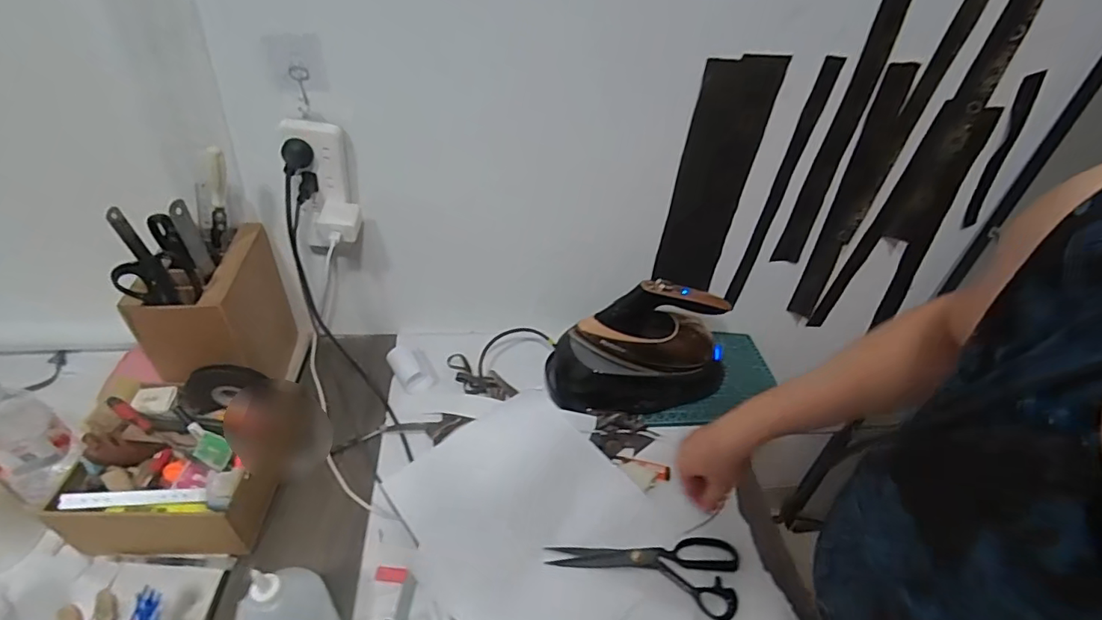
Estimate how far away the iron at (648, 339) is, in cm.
80.8
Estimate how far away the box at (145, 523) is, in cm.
63.7
